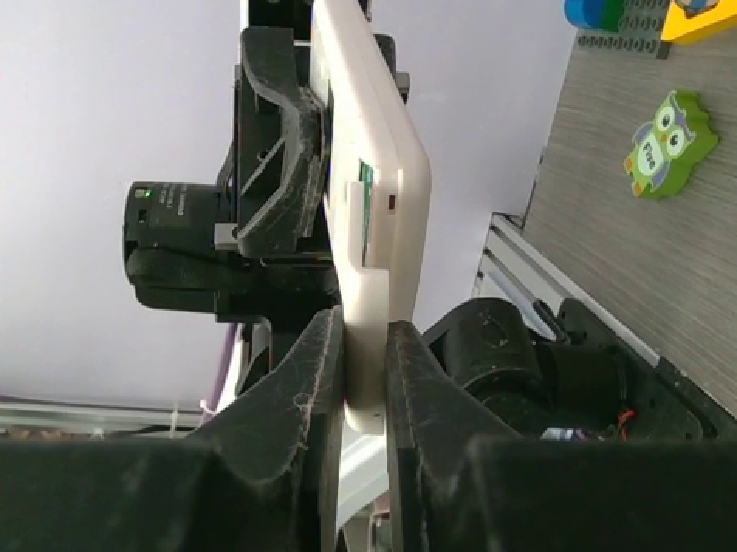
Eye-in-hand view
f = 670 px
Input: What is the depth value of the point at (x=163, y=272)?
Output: It's 355 millimeters away.
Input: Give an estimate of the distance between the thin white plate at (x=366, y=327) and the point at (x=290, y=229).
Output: 115 millimeters or so.
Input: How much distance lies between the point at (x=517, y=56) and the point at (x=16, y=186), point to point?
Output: roughly 534 millimeters
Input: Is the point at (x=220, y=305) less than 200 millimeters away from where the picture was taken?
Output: Nope.
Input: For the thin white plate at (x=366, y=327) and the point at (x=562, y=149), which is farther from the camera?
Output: It's the point at (x=562, y=149).
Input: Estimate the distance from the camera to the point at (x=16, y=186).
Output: 675 millimeters from the camera.
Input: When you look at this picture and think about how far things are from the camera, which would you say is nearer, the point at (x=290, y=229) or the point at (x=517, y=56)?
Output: Going with the point at (x=290, y=229).
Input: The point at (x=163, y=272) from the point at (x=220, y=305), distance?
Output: Approximately 35 millimeters.
